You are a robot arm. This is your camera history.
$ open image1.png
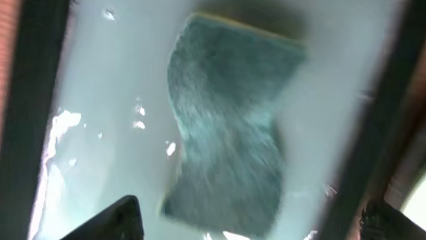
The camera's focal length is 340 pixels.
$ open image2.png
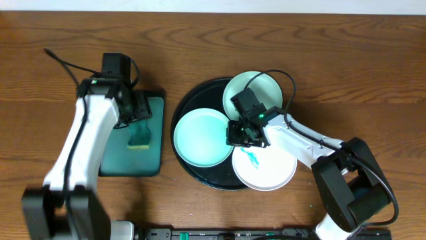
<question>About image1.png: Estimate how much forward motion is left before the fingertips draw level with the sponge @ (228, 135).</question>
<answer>82 millimeters from the fingertips.</answer>
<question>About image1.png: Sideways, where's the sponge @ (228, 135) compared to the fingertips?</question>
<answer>11 millimeters left.</answer>
